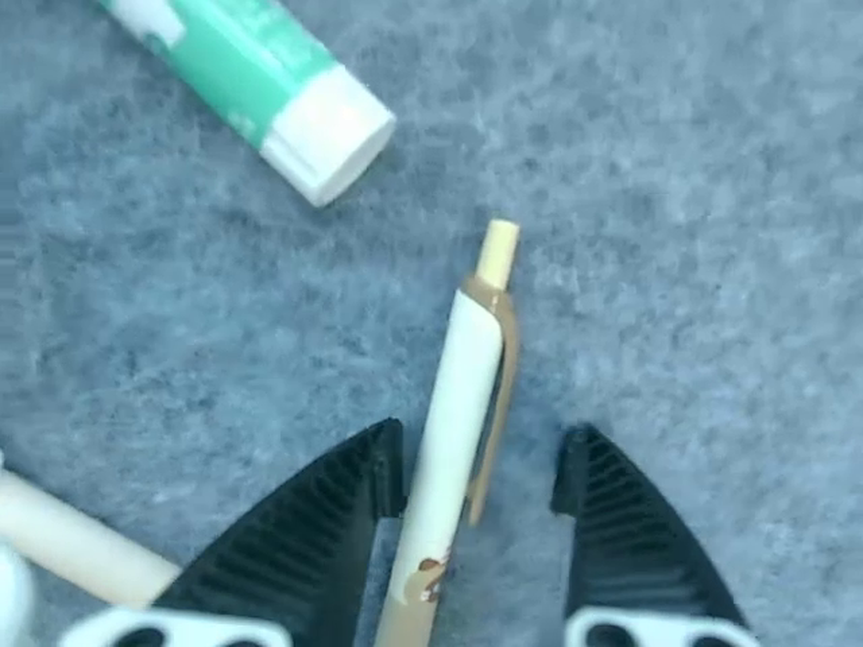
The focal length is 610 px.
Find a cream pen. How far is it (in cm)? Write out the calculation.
Pixel: (452, 406)
Endpoints: (424, 430), (495, 446)
Span in the image = sqrt((495 - 424)^2 + (446 - 430)^2) = 73 px
True span: about 1.5 cm
Distance = focal length * true span / span in the image = 610 * 1.5 / 73 = 12.5 cm
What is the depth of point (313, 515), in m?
0.10
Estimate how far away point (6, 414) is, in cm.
13.1
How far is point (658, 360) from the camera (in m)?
0.12
